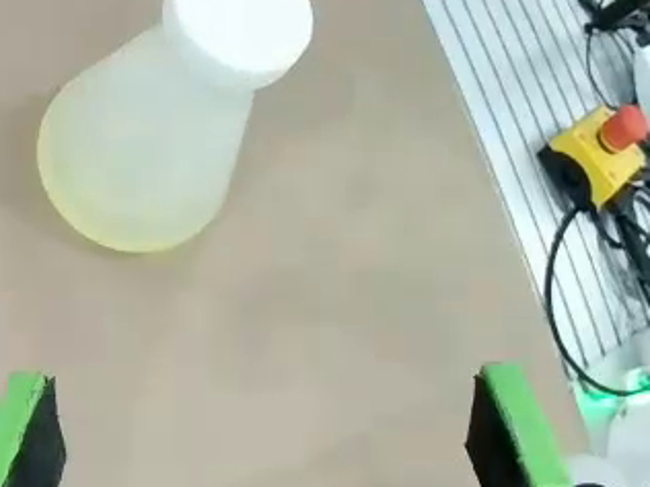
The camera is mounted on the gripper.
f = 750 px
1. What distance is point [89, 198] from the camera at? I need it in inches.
13.5 inches.
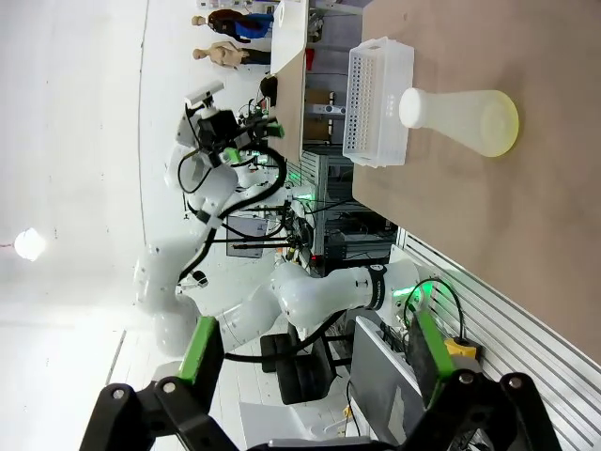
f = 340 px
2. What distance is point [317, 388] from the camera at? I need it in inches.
98.6 inches.
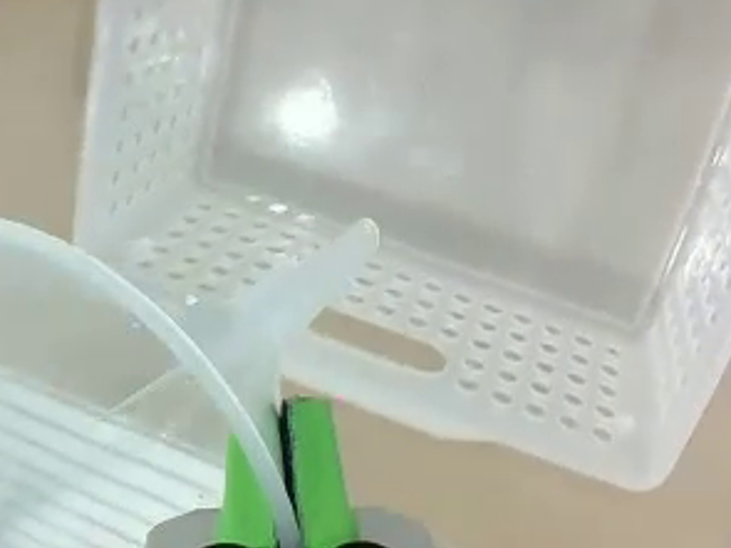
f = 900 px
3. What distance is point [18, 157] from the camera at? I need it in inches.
15.2 inches.
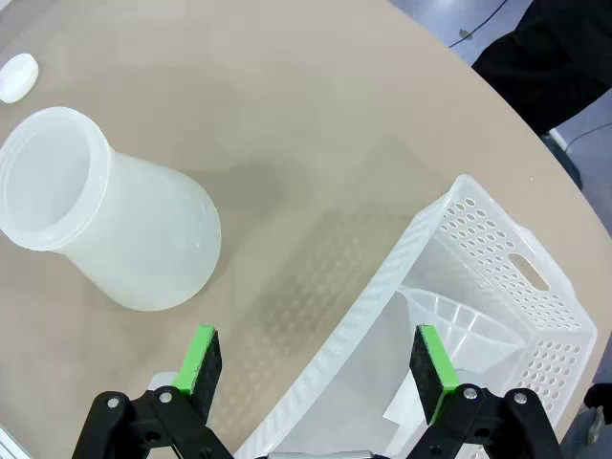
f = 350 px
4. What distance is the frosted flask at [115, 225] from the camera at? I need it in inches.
4.3 inches.
